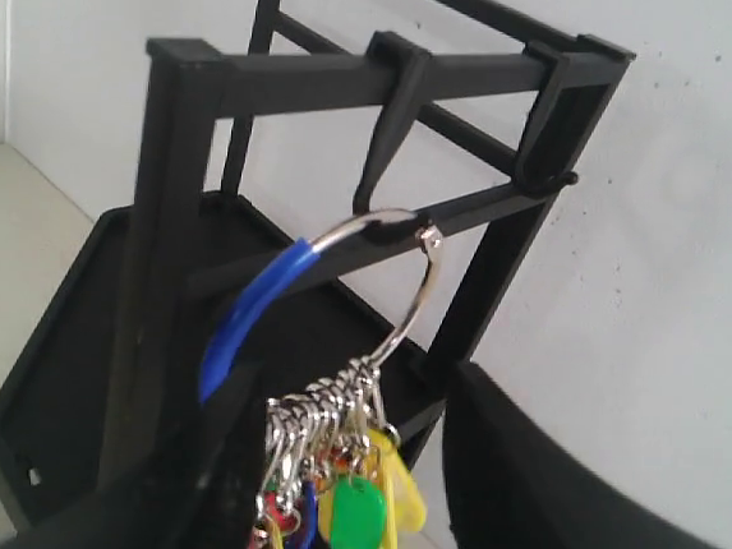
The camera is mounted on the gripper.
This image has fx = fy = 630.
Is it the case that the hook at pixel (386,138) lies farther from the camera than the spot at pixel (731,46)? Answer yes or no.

no

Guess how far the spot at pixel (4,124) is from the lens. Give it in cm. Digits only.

77.9

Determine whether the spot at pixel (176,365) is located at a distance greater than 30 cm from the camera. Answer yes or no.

no

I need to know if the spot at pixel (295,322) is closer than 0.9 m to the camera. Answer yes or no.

yes

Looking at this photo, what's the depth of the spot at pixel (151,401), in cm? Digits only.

17.1

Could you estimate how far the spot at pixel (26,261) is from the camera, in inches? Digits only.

24.4

